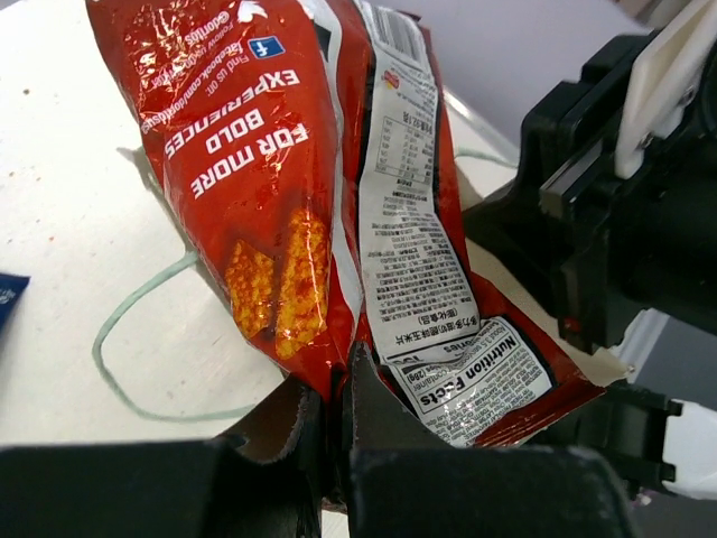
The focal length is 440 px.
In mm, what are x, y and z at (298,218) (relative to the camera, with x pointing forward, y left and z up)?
(113, 17, 14)

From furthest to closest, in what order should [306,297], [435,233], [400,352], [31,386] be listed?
[31,386] > [435,233] > [400,352] > [306,297]

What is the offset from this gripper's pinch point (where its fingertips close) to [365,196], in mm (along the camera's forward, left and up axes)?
(18, -8, 53)

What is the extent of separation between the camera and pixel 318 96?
126mm

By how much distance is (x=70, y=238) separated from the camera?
1.387ft

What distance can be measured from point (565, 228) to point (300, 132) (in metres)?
0.08

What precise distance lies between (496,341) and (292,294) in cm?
9.0

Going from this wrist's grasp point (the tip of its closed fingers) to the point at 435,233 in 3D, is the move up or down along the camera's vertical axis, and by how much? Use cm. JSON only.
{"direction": "up", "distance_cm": 4.1}

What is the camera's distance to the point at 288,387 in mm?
100

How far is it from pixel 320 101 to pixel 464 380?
104 mm

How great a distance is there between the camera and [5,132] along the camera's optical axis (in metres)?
0.44

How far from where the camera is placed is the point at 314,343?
105 mm

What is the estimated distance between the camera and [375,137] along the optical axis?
167mm

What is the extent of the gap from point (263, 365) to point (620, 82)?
15.03 inches

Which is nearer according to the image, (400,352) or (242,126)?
(242,126)

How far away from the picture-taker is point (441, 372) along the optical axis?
155mm

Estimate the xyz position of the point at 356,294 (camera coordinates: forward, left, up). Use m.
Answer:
(0.121, 0.003, -0.006)

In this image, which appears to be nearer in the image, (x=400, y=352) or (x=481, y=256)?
(x=400, y=352)

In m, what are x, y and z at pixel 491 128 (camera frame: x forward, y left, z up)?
(0.592, -0.171, 0.196)

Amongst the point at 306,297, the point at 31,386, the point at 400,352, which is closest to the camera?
the point at 306,297

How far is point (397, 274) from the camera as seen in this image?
16.6cm

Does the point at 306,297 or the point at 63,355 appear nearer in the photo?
the point at 306,297

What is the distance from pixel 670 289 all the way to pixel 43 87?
57.6cm

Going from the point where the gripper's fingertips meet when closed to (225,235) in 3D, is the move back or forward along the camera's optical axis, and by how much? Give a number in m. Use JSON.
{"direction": "back", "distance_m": 0.031}

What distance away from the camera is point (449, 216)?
19.0 cm

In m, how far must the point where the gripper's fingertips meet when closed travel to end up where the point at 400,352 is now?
0.02
